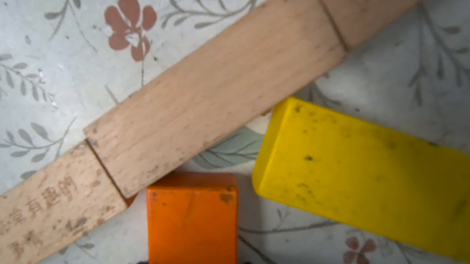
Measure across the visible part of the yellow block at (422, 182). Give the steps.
Actual size ≈ 2.9 cm
Opposite edges: (403, 242), (435, 144)
Apparent size = √((435 − 403)² + (242 − 144)²) = 103 px
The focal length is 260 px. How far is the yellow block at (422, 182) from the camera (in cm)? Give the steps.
Depth = focal length × actual size / apparent size = 260 × 2.9 / 103 = 7.3 cm
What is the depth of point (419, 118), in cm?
8.7
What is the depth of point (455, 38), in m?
0.082
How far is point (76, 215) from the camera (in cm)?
8.5
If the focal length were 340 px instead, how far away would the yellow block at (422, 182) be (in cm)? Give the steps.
Depth = focal length × actual size / apparent size = 340 × 2.9 / 103 = 9.6 cm
